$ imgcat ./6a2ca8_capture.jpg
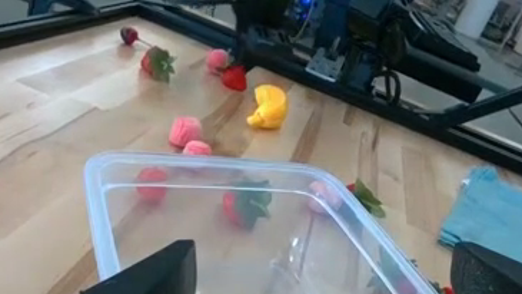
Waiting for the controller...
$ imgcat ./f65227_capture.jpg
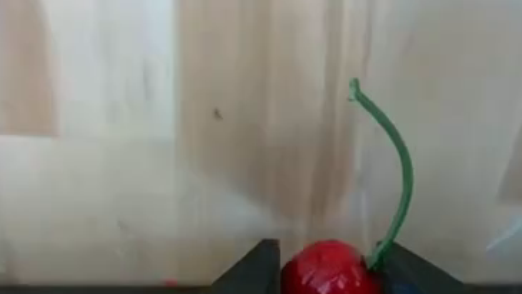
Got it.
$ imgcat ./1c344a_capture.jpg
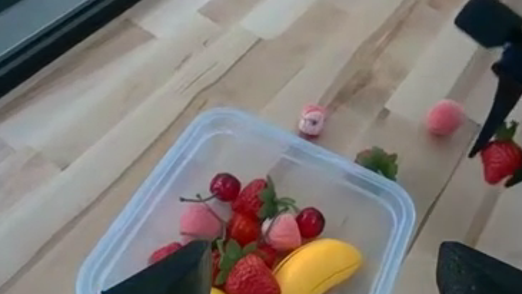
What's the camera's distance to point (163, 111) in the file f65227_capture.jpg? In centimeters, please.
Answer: around 13.2 cm
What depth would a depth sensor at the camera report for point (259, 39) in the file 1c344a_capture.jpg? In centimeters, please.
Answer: around 53.3 cm
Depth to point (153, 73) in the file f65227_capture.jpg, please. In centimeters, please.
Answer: around 12.7 cm
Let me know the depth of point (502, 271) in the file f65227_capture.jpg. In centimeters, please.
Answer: around 16.9 cm
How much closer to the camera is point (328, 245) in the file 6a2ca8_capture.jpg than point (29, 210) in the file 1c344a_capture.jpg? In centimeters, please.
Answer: 6.9 cm
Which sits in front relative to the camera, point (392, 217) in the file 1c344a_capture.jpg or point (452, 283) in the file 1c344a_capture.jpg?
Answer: point (452, 283) in the file 1c344a_capture.jpg
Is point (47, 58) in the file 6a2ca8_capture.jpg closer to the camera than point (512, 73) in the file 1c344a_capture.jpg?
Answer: nope
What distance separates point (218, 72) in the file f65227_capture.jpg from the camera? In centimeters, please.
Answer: around 12.8 cm
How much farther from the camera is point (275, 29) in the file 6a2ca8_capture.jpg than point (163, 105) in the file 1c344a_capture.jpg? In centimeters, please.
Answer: 10.7 cm
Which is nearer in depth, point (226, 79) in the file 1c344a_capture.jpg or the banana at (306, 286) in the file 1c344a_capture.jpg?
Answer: the banana at (306, 286) in the file 1c344a_capture.jpg
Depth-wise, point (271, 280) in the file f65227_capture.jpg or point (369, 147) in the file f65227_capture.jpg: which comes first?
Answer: point (271, 280) in the file f65227_capture.jpg
